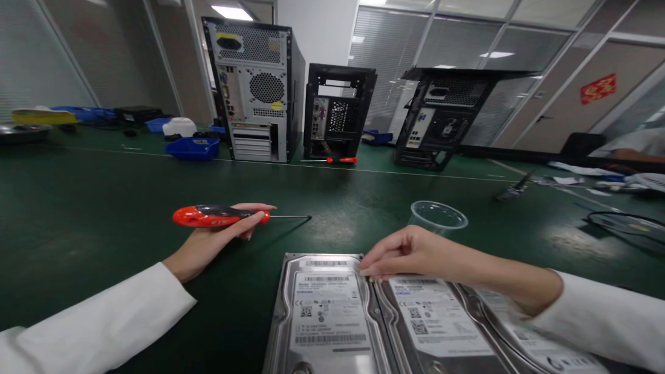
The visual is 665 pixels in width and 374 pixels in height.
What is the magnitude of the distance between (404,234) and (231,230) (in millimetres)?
193

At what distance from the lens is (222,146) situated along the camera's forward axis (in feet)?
2.13

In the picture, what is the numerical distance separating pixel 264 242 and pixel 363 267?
0.15 metres

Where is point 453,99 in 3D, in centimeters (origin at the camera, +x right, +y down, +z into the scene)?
(34.5, -33.4, 53.7)

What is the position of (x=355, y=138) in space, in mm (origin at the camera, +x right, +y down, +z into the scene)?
(78, -219, 638)

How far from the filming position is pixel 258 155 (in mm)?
588

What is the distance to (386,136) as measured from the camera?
3.259 ft

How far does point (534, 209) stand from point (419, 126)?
0.49 meters

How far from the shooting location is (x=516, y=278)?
0.16 meters

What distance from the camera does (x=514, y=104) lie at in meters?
3.47

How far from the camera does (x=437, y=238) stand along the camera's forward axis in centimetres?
20.0

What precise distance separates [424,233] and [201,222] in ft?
0.76

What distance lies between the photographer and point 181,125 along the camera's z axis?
0.75 metres

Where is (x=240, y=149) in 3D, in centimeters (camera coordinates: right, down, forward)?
(-28.7, -15.6, 57.1)

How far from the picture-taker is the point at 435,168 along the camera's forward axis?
684 mm

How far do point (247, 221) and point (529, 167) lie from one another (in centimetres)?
118.6

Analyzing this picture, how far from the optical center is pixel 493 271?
0.548 feet
